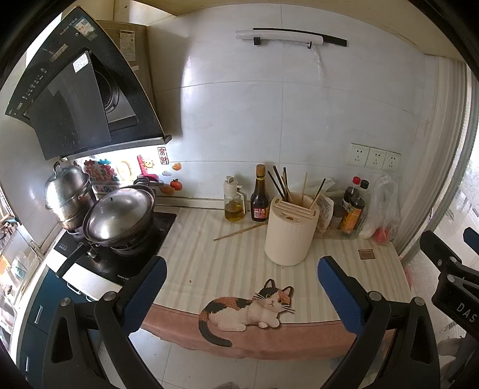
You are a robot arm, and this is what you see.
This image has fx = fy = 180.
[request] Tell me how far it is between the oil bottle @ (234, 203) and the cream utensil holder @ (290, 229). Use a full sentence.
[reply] The estimated distance from the cream utensil holder @ (290, 229) to the oil bottle @ (234, 203) is 29.9 cm.
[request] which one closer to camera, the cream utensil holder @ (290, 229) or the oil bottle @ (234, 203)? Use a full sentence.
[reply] Comparing how far the cream utensil holder @ (290, 229) and the oil bottle @ (234, 203) are from the camera, the nearer is the cream utensil holder.
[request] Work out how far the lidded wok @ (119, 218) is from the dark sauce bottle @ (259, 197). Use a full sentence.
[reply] The dark sauce bottle @ (259, 197) lies at a distance from the lidded wok @ (119, 218) of about 54.8 cm.
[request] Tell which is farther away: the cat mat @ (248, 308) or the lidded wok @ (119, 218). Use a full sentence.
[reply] For the cat mat @ (248, 308) versus the lidded wok @ (119, 218), the deeper object is the lidded wok.
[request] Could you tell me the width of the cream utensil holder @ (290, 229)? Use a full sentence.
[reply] To fit around the cream utensil holder @ (290, 229), the fingers should spread 14.5 cm.
